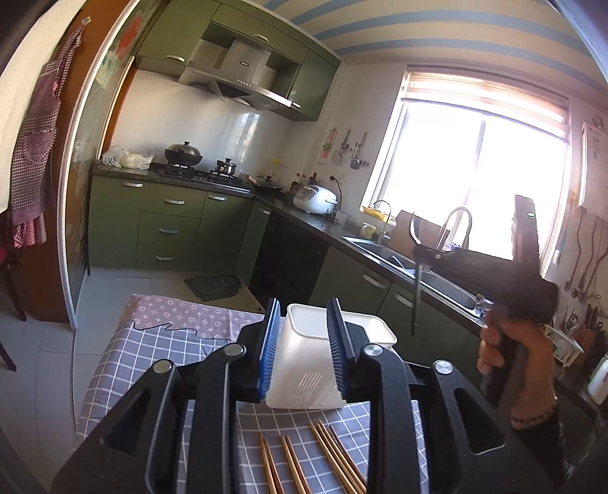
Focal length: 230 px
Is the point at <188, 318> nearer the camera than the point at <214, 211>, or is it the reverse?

point at <188, 318>

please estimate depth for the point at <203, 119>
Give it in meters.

1.7

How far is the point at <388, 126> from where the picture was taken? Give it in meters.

1.6

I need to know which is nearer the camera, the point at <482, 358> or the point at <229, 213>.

point at <482, 358>

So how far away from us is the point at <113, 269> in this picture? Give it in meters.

1.3

